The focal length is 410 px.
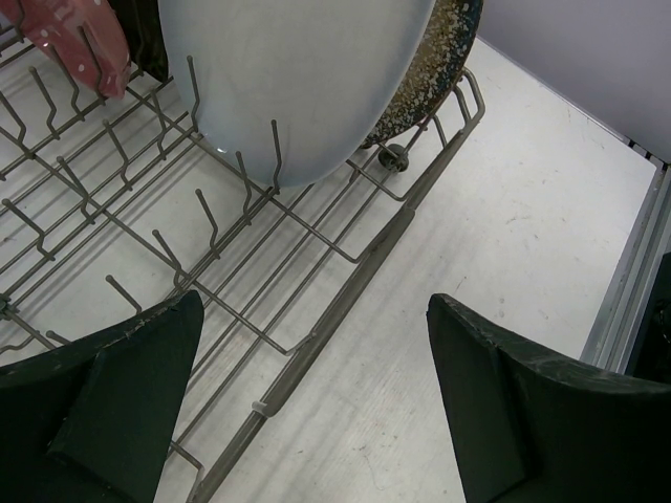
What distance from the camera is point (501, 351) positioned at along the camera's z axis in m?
0.089

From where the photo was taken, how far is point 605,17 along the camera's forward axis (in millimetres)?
531

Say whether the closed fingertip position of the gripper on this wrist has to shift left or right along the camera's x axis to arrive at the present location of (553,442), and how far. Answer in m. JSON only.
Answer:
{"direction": "right", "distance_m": 0.042}

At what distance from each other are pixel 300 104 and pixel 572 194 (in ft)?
1.318

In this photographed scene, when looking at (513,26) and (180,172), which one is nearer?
(180,172)

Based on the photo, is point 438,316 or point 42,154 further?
point 42,154

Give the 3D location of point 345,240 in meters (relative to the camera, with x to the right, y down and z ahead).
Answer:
(0.019, -0.016, 0.442)

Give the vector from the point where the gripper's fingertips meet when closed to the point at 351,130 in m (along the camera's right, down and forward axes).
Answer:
(0.023, -0.110, 0.158)

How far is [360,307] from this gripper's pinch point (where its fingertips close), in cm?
27.6

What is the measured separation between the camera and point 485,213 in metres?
0.491

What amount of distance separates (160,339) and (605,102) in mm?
715

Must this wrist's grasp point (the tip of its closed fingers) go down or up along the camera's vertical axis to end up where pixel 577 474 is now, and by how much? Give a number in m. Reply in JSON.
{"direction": "down", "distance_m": 0.017}

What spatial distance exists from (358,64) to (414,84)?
9.1 centimetres

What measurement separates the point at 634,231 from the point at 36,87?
719 millimetres

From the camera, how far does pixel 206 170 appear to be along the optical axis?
42.9 cm

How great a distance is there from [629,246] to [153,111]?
1.936 feet

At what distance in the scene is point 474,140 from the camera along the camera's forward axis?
1.724 ft

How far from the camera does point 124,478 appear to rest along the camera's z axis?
0.095 meters

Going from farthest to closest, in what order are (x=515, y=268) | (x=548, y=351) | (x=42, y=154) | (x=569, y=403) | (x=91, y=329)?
(x=515, y=268)
(x=42, y=154)
(x=91, y=329)
(x=548, y=351)
(x=569, y=403)

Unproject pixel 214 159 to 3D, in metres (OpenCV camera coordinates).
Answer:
(-0.120, -0.101, 0.435)

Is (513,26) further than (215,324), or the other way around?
(513,26)

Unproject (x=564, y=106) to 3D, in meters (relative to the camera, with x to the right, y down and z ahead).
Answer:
(0.339, -0.213, 0.582)

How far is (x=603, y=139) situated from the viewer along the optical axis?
0.576 metres

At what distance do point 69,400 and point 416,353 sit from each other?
0.375m

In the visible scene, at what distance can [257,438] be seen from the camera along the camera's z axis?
1.183 ft

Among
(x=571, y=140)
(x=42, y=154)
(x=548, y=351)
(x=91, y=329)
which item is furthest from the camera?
(x=571, y=140)

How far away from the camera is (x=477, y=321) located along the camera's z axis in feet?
0.362
